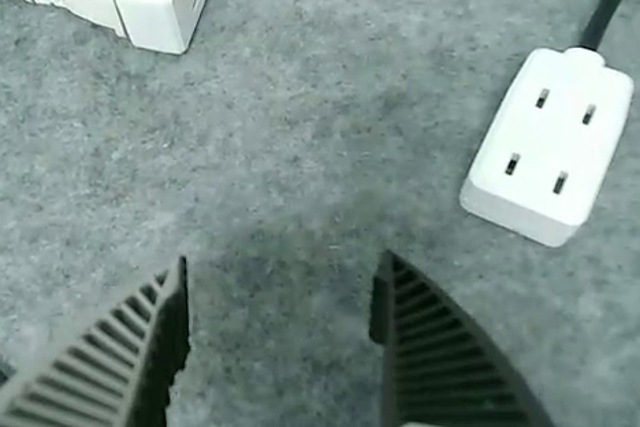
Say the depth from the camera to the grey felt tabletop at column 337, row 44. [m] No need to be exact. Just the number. 0.21
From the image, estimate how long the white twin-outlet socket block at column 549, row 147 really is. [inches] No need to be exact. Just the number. 2
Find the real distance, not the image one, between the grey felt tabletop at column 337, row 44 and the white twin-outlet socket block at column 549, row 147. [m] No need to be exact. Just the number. 0.08
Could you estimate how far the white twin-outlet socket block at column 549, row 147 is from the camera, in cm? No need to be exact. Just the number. 16
